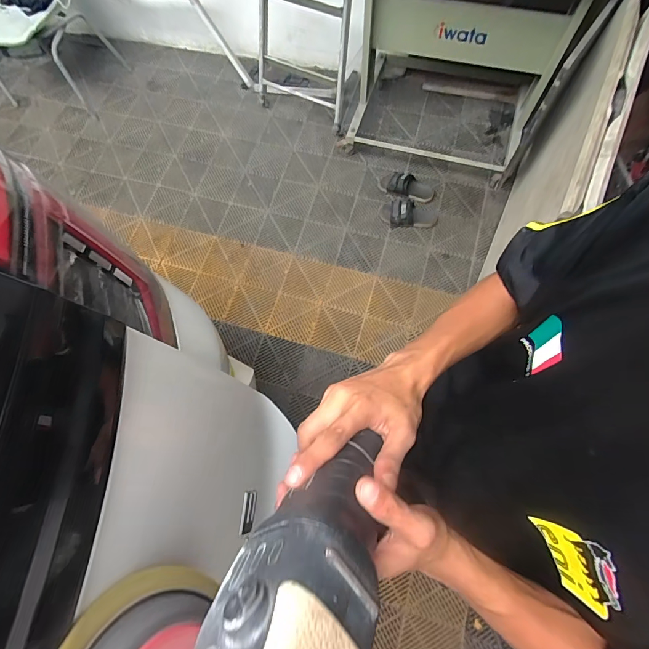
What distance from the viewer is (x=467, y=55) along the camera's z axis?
1322mm

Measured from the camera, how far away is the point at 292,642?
167mm

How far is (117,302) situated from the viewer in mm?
515

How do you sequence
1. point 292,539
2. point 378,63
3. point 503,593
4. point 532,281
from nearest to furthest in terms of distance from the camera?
point 292,539 → point 503,593 → point 532,281 → point 378,63

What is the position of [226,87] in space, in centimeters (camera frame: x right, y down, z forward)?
(-50.3, -122.0, 189.0)

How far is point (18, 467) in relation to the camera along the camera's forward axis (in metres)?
0.286

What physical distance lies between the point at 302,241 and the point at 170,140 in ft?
2.846

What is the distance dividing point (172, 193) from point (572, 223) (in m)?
1.755

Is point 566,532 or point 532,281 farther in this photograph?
point 532,281

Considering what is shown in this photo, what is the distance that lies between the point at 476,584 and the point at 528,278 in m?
0.305

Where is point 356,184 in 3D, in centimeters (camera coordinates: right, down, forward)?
(14.8, -64.2, 168.1)

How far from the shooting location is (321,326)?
1.511 meters

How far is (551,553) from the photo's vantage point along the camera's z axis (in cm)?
29.8

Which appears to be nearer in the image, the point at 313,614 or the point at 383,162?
the point at 313,614

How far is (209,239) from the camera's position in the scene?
5.503 feet

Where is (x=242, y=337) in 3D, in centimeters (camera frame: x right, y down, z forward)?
(-34.2, 5.3, 152.8)

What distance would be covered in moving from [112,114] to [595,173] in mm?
2121

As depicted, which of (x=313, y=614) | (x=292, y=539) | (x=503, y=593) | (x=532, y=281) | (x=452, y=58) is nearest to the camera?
(x=313, y=614)

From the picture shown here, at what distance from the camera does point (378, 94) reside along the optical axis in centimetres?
172.6

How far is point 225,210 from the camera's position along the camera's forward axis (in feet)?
5.644

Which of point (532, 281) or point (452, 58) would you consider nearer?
point (532, 281)

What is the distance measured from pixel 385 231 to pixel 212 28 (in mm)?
1298

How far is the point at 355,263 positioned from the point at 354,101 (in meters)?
0.785
